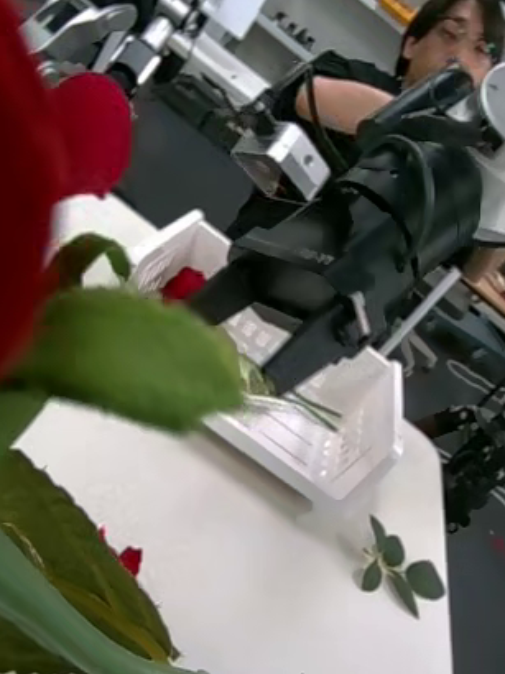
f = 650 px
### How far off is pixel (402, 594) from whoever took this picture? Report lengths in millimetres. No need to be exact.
Roughly 708 millimeters.

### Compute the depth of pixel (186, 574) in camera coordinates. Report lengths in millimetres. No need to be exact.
Approximately 549 millimeters.

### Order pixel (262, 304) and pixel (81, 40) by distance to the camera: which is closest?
Should be pixel (262, 304).

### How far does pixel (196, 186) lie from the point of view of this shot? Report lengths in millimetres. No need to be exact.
The depth is 3770 millimeters.

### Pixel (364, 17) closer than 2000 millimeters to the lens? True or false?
false

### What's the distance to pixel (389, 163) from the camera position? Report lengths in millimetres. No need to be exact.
Pixel (389, 163) sits about 406 millimeters away.

